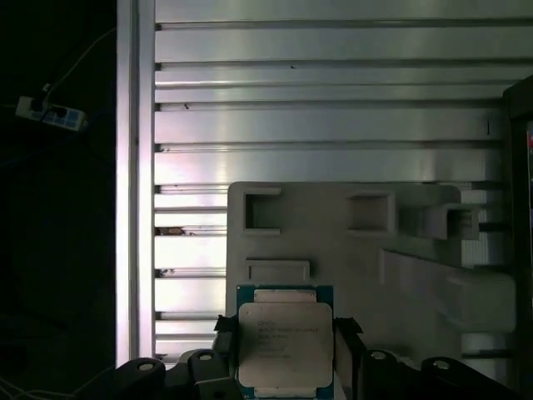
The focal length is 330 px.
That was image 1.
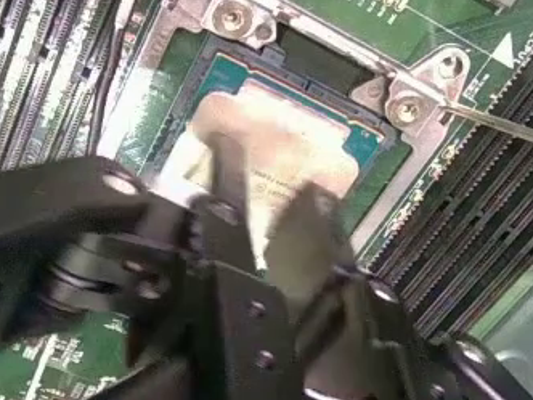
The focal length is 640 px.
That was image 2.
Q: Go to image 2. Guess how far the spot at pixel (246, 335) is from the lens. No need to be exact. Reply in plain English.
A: Roughly 3 inches from the viewpoint.
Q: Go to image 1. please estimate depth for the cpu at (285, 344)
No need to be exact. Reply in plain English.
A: Close to 6 inches.
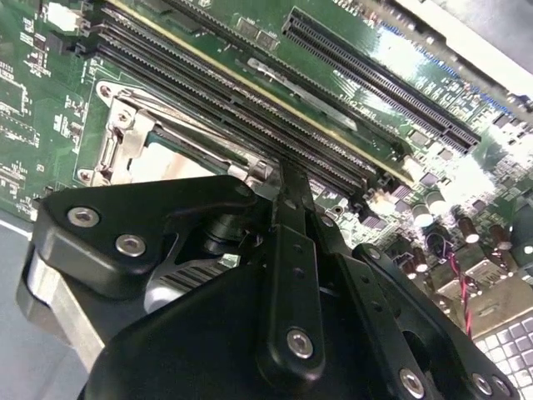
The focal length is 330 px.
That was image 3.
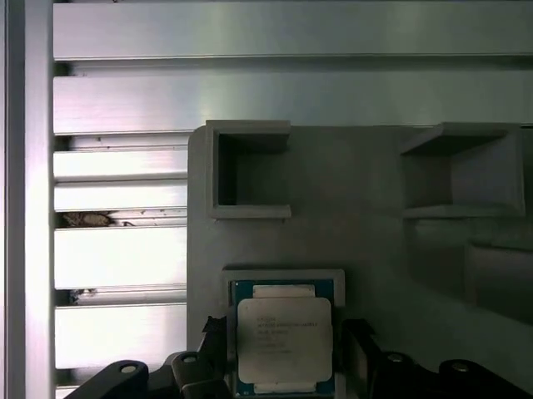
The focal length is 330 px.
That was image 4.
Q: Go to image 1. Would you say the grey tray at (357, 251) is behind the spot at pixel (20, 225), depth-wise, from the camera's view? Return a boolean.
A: false
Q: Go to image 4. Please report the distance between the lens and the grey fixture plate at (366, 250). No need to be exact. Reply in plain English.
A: Estimated at 7 inches.
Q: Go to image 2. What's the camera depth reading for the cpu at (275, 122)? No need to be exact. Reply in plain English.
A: The cpu at (275, 122) sits about 6 inches away.
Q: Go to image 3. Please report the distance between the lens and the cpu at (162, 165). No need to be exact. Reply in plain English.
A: About 7 inches.
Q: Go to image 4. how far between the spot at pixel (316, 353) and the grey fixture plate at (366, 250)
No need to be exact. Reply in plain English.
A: It's about 2 inches.
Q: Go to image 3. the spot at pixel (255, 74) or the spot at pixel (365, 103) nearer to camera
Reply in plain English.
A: Looks like the spot at pixel (255, 74).
